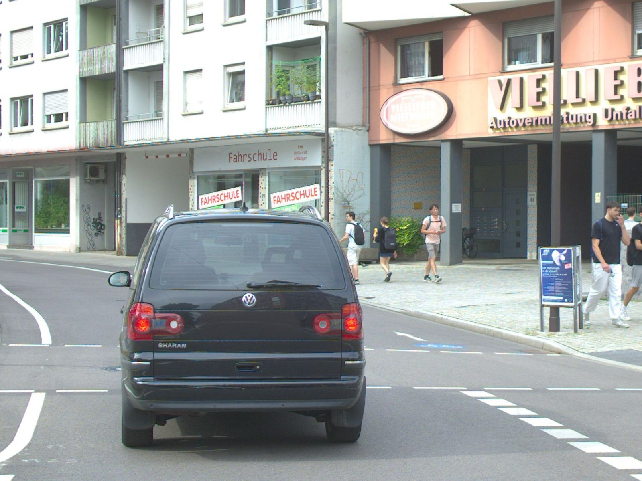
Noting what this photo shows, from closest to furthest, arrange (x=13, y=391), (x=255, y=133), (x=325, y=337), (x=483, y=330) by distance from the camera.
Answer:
1. (x=325, y=337)
2. (x=13, y=391)
3. (x=483, y=330)
4. (x=255, y=133)

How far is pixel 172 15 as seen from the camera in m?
50.7

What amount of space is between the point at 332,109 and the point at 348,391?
3246cm

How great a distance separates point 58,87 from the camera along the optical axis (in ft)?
182

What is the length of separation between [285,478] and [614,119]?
26.7 m

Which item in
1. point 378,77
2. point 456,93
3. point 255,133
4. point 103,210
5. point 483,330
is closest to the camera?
point 483,330

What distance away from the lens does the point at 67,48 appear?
5554cm

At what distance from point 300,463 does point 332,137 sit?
31567mm

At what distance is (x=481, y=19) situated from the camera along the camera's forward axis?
3778 centimetres

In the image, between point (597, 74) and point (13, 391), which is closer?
point (13, 391)

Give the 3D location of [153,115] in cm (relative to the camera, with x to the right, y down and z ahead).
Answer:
(-621, -461, 5104)

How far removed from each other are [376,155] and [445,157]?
2.81 meters

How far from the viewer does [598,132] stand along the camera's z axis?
3575 centimetres

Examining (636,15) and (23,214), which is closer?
(636,15)

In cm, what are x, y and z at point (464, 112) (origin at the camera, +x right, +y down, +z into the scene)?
(400, -355, 3827)

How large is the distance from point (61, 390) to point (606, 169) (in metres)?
31.1

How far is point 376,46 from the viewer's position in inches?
1633

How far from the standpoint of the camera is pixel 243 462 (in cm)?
955

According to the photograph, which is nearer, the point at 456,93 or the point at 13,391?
the point at 13,391

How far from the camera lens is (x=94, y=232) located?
5334cm

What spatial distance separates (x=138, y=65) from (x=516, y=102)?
18340 millimetres

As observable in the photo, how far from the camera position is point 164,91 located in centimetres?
5111

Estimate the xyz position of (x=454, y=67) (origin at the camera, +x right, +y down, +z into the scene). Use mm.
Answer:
(3771, -4834, 38622)
